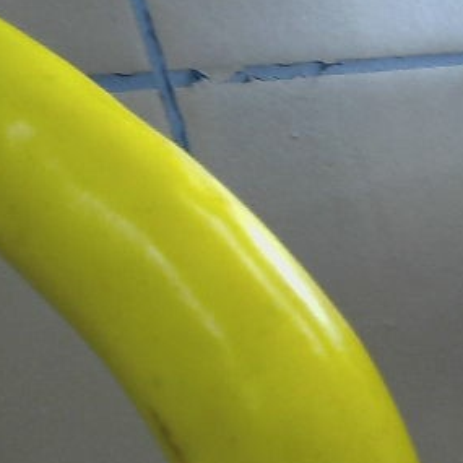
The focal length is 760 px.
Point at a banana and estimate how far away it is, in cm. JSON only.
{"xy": [263, 402], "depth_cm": 11.0}
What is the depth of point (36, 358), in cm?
32.6
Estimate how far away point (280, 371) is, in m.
0.11
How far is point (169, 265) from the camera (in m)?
0.12
